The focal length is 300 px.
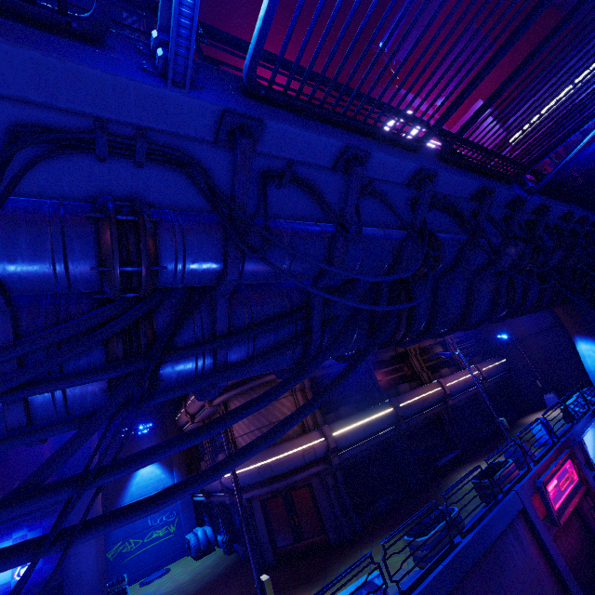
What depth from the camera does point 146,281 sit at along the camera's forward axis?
2934 millimetres

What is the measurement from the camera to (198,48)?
3266 millimetres

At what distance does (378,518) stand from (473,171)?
622 inches

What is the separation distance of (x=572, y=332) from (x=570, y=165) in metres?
18.8

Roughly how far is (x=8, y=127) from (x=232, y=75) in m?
1.99

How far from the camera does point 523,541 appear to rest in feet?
34.3

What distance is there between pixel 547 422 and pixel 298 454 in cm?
1236

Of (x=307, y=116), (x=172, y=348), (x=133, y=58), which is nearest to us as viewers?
(x=133, y=58)

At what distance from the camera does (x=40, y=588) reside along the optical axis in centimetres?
1291

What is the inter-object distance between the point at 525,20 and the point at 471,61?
45.2 meters

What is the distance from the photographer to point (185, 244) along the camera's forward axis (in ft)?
10.1

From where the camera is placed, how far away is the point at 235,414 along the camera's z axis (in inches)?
123

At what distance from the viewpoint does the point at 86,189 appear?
9.87ft

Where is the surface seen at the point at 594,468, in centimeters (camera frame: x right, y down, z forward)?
(1388, 797, 1391)

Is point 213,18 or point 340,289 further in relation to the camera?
point 213,18

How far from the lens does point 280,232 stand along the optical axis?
378 cm

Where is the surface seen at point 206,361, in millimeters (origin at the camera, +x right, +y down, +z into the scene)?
(-1179, 828, 3869)

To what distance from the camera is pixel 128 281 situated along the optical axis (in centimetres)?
300

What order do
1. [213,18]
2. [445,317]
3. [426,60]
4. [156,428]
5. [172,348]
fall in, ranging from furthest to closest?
[213,18] > [426,60] > [156,428] > [445,317] > [172,348]

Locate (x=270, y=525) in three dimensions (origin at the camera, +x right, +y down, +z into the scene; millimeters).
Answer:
(-1314, 10938, 14258)

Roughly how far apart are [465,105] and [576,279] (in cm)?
3481

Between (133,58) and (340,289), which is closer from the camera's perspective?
(133,58)

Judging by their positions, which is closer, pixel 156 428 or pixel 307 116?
pixel 307 116
